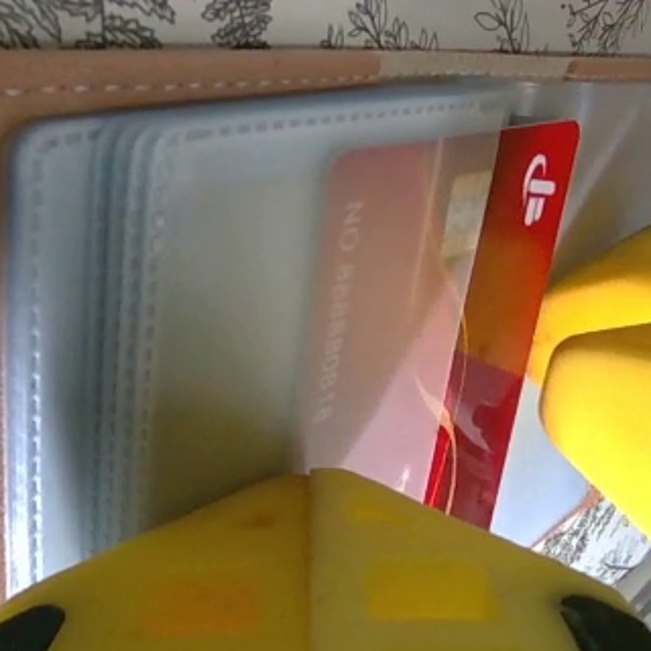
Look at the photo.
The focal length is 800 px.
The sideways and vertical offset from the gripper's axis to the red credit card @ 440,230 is 0.6 inches to the right and 1.1 inches up.
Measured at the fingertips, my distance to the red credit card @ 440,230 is 1.5 inches.
